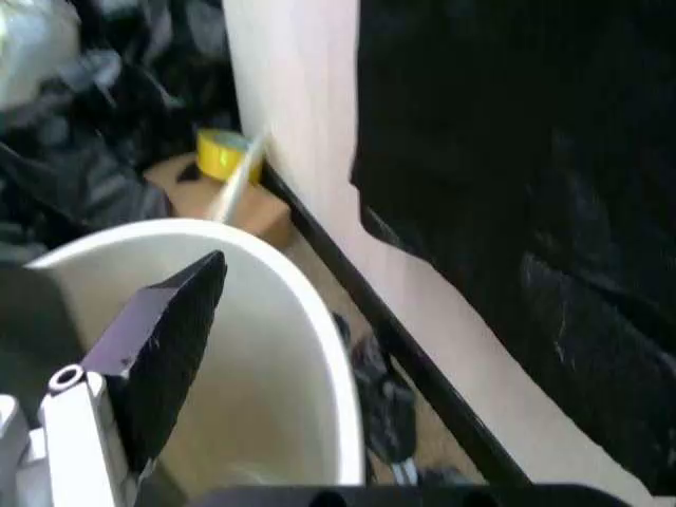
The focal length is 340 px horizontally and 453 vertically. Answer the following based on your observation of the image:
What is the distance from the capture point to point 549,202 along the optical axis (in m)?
0.181

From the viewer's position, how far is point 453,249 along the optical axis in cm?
25.4

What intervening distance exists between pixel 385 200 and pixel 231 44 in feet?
1.584

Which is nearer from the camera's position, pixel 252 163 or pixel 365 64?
pixel 365 64

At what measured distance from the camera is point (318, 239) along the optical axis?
58.2cm

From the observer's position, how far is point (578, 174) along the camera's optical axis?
0.166 meters

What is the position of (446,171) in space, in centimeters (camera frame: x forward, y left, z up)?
(23.7, -7.7, 4.3)

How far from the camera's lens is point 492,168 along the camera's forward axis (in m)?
0.205

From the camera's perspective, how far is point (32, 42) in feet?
1.980

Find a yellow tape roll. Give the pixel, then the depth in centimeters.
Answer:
(222,153), 60.6 centimeters

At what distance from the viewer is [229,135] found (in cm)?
65.8

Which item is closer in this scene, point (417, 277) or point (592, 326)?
point (592, 326)

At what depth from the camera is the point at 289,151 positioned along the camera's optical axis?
0.576 meters

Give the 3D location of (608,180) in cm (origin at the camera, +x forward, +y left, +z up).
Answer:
(15.5, -12.6, 2.6)

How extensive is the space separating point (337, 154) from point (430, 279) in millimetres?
177

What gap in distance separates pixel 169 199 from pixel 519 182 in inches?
21.73

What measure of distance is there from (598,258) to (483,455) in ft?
0.929

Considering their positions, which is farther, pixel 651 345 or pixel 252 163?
pixel 252 163
